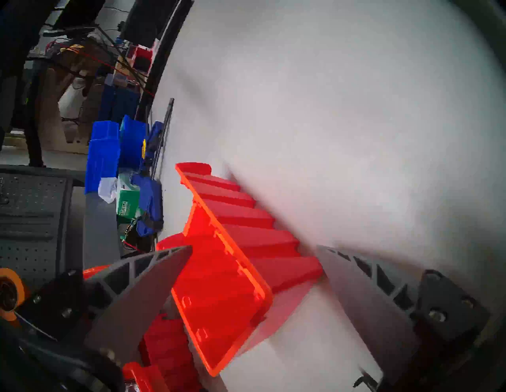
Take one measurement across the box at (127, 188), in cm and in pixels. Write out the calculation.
Real size ≈ 13.0 cm
Edges: (127, 218), (128, 171)
Apparent size = √((128 - 127)² + (218 - 171)²) = 47 px
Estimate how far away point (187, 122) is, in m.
0.345
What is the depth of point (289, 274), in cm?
10.8
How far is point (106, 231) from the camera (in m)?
0.433
